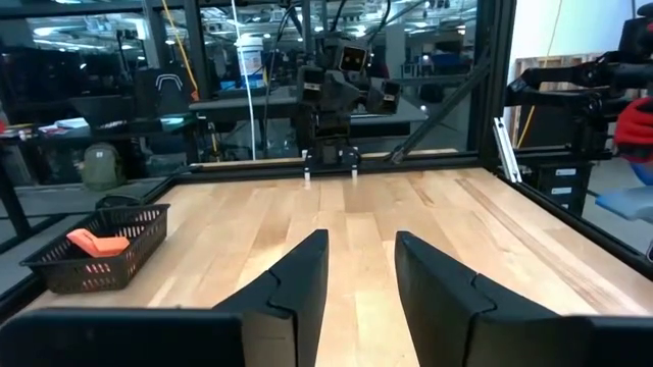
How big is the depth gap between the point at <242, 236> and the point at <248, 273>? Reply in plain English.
Depth-wise, the point at <242, 236> exceeds the point at <248, 273> by 9.8 cm.
